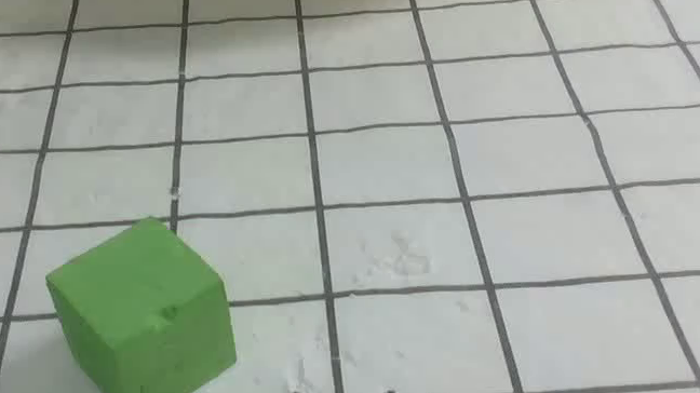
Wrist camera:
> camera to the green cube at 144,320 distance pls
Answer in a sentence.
The green cube at 144,320 is at a depth of 0.240 meters.
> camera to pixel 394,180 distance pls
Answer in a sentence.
Pixel 394,180 is at a depth of 0.334 meters.
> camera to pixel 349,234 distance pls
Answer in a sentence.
Pixel 349,234 is at a depth of 0.314 meters.
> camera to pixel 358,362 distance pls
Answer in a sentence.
Pixel 358,362 is at a depth of 0.274 meters.
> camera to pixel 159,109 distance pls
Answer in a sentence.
Pixel 159,109 is at a depth of 0.370 meters.
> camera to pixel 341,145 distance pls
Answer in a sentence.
Pixel 341,145 is at a depth of 0.350 meters.
